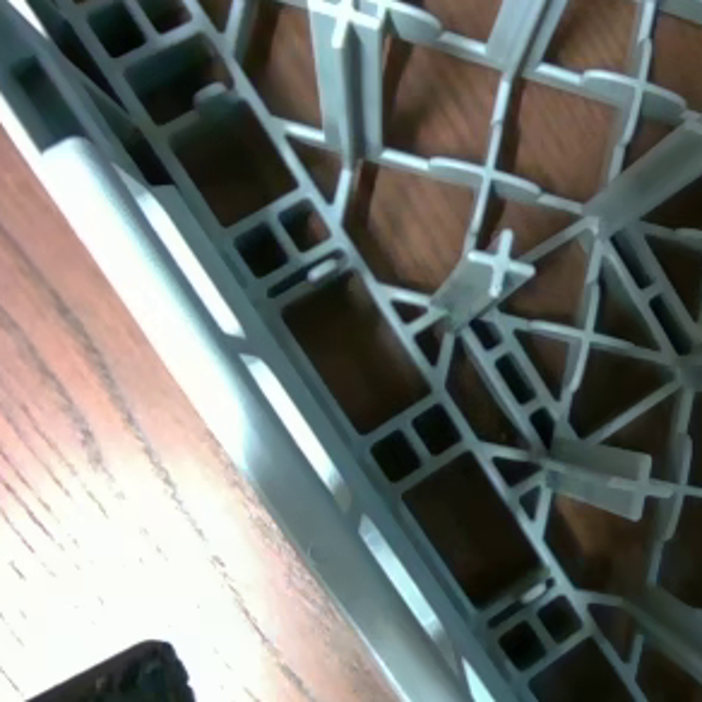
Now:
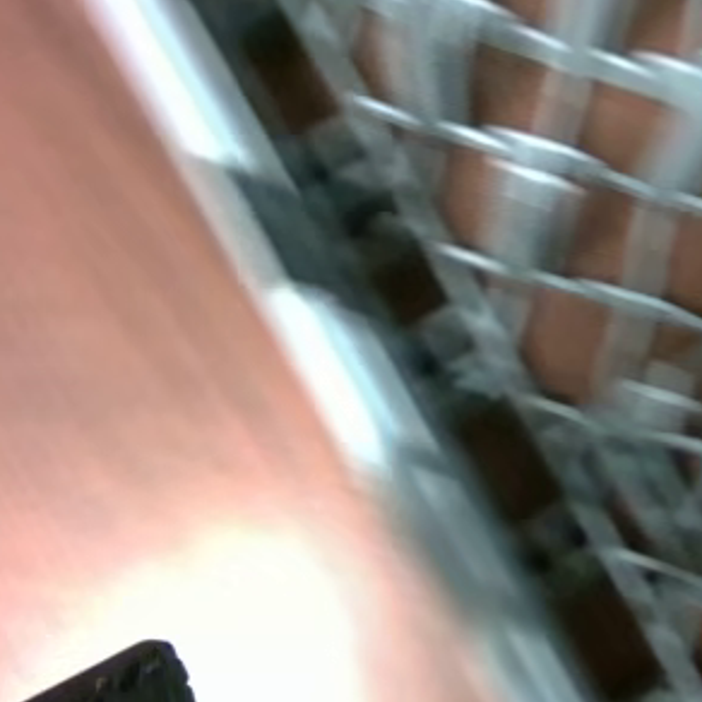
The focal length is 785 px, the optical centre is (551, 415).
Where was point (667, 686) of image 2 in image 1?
[528, 573]
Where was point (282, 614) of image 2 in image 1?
[112, 528]
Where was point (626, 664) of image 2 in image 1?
[486, 555]
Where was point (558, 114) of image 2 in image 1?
out of view
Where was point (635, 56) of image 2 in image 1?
out of view
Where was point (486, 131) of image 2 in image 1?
out of view
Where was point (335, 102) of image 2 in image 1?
out of view
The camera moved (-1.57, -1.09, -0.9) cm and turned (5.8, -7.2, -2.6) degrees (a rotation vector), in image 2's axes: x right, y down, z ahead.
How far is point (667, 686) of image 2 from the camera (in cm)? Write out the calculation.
Same point in image 1: (528, 573)
Lens distortion: small
Corrected for the turn = (528, 573) rotated by (-5.8, 7.2, 2.6) degrees = (618, 660)
Parallax in x = 618 - 667 = -49 px
Pixels from centre = 618 - 551 = 67 px
Depth = (focal length × move right - pixels from centre × move ahead) / parallax = (785 × (-1.57) - 67 × (-0.9)) / (-49) = (-1232.45 - (-60.3)) / (-49) = -1172.15 / (-49) = 23.9 cm
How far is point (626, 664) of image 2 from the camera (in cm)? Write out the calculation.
Same point in image 1: (486, 555)
Lens distortion: small
Corrected for the turn = (486, 555) rotated by (-5.8, 7.2, 2.6) degrees = (576, 637)
Parallax in x = 576 - 626 = -50 px
Pixels from centre = 576 - 551 = 25 px
Depth = (focal length × move right - pixels from centre × move ahead) / parallax = (785 × (-1.57) - 25 × (-0.9)) / (-50) = (-1232.45 - (-22.5)) / (-50) = -1209.95 / (-50) = 24.2 cm
